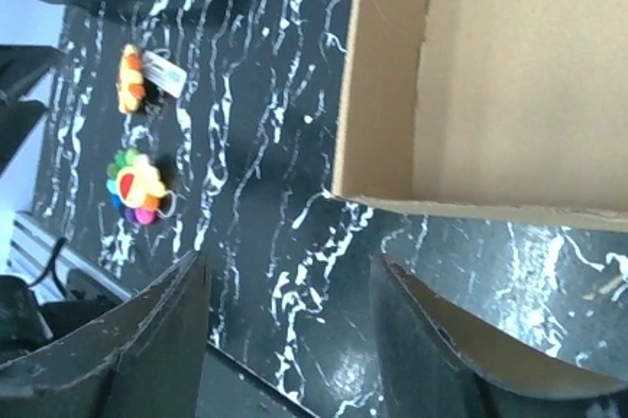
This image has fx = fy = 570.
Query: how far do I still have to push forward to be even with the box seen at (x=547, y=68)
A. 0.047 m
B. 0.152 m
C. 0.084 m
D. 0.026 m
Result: B
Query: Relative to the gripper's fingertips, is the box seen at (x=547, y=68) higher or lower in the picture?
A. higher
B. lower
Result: A
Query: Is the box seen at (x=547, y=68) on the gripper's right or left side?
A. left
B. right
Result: B
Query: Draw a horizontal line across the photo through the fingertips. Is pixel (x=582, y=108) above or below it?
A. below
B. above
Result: B
